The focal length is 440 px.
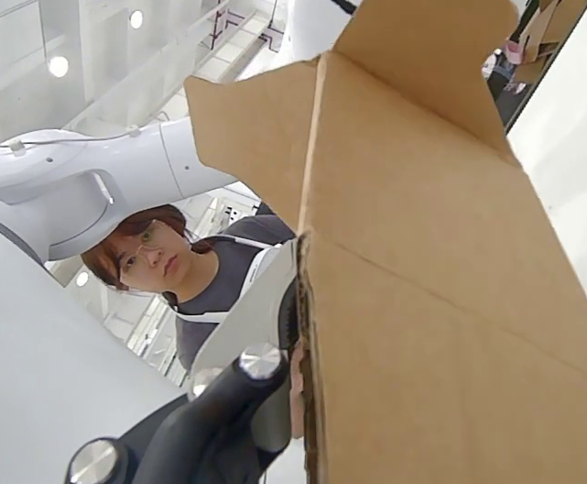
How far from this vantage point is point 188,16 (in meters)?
6.536

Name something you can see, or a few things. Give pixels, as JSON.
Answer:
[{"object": "cardboard", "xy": [451, 342]}]

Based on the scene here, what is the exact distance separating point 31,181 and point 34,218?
39mm

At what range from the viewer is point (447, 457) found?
0.059m

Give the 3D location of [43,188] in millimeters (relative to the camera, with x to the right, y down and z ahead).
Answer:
(-260, -57, 468)

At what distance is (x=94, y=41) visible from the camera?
5284mm

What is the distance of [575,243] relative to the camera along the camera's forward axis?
1.197 feet

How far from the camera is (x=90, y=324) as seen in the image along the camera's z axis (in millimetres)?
391

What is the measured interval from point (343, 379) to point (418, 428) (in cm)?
1.3

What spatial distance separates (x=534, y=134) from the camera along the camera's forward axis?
19.39 inches

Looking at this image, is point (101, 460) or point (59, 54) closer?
point (101, 460)

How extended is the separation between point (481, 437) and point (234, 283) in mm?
874

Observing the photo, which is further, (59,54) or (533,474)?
(59,54)

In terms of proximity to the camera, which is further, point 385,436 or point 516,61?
point 516,61

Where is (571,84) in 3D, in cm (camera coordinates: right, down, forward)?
(30.2, -17.2, 43.7)

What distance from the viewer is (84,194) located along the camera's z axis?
0.492m

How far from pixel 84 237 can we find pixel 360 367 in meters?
0.515

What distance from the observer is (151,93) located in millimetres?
6351
